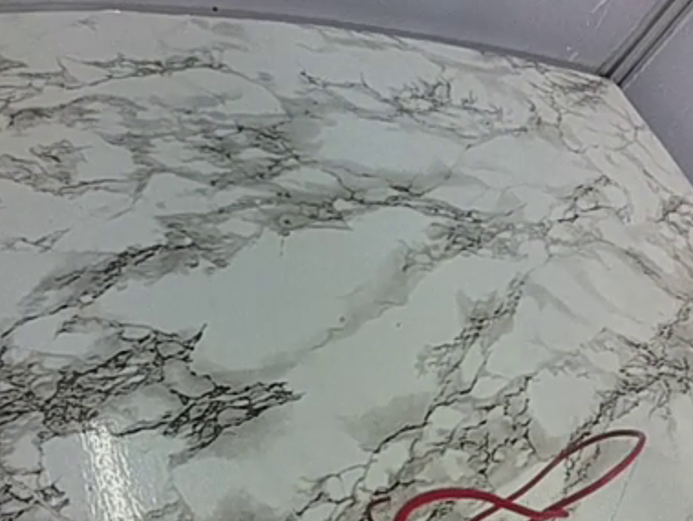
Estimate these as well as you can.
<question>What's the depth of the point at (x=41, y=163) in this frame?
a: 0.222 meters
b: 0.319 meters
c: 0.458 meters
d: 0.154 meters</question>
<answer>b</answer>
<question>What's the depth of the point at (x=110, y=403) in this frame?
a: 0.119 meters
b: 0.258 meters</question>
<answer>b</answer>
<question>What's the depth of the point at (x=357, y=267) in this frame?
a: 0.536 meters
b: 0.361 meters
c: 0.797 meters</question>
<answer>b</answer>
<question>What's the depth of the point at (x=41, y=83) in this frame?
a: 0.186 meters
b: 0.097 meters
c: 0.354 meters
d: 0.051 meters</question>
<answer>c</answer>
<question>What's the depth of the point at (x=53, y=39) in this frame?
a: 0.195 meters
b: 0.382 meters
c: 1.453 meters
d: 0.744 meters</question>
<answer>b</answer>
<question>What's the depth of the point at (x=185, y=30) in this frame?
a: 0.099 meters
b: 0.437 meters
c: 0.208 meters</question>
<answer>b</answer>
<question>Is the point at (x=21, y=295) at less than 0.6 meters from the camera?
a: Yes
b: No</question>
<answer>a</answer>
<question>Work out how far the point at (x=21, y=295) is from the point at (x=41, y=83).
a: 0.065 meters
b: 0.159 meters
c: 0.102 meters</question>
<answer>b</answer>
